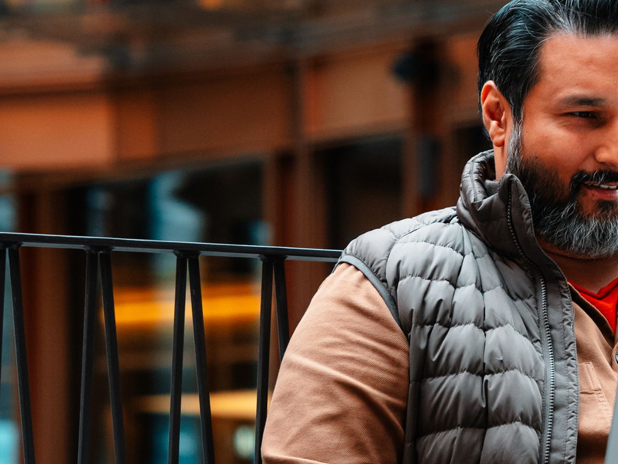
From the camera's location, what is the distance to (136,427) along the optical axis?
23.4 m

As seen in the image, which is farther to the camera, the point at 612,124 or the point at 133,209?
the point at 133,209

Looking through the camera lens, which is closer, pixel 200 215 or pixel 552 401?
pixel 552 401

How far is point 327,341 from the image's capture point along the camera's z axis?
4582 mm

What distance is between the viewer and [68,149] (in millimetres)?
23112

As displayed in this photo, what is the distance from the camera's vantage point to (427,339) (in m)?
4.62

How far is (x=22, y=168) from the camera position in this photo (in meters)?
23.5

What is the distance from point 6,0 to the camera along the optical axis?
23029 mm

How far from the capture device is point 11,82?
23385 millimetres

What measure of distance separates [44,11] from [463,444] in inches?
679

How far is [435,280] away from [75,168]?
18.7 meters

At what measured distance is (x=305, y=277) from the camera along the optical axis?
2025 centimetres

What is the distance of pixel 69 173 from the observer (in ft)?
78.1

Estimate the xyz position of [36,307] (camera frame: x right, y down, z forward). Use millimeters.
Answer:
(-2328, 649, 24310)

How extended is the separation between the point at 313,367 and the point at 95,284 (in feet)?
6.15

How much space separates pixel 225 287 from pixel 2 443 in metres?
2.99

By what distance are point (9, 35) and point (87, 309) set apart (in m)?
16.3

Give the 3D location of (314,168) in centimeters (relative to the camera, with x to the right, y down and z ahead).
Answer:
(4, -47, 2103)

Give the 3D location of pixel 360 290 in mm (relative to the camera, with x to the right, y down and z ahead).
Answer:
(86, 98, 4699)

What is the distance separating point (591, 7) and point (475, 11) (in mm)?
14043

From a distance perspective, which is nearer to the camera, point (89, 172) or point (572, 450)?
point (572, 450)
